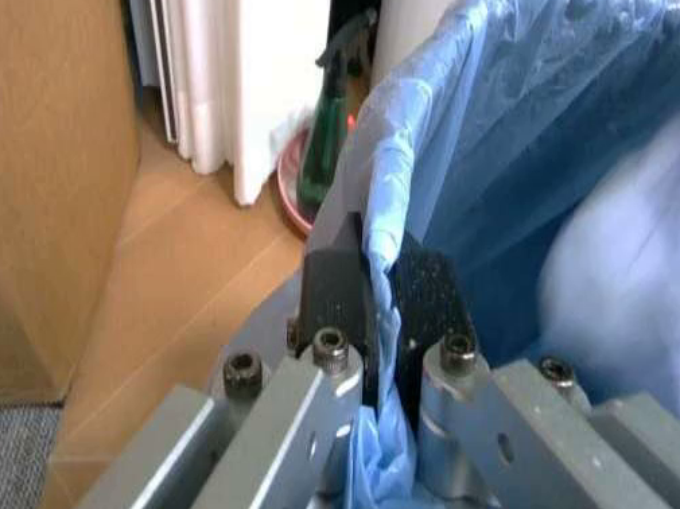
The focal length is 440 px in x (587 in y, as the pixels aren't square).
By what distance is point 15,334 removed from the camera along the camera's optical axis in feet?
1.270

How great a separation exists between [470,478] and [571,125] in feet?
0.474

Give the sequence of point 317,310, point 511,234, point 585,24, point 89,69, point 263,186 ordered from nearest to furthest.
1. point 317,310
2. point 585,24
3. point 511,234
4. point 89,69
5. point 263,186

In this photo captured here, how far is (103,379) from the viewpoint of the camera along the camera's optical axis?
1.607 ft

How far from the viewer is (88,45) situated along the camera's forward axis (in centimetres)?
46.1

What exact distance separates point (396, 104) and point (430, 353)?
0.190ft

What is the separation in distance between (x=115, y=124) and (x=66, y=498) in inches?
12.74

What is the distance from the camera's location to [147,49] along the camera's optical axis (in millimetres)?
644

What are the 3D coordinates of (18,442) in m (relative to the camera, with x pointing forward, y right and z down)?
(0.445, -0.329, 0.144)

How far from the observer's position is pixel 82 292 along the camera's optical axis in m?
0.484

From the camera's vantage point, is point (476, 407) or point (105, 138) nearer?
point (476, 407)

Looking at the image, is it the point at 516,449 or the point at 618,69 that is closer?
the point at 516,449

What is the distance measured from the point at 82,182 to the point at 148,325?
0.145 meters

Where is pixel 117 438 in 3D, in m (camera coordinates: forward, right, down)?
(0.462, -0.235, 0.145)

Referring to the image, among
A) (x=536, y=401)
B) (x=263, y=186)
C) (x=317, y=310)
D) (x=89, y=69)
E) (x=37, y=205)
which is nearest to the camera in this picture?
(x=536, y=401)

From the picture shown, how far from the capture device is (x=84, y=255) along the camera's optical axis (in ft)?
1.585

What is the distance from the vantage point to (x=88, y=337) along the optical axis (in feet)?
1.661

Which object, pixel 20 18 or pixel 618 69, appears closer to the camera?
pixel 618 69

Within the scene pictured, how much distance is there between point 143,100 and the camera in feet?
2.338

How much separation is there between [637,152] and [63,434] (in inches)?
20.67

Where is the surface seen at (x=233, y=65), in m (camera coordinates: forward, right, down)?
(0.532, -0.131, -0.175)

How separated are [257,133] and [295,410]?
555 mm

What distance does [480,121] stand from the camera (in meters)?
0.175
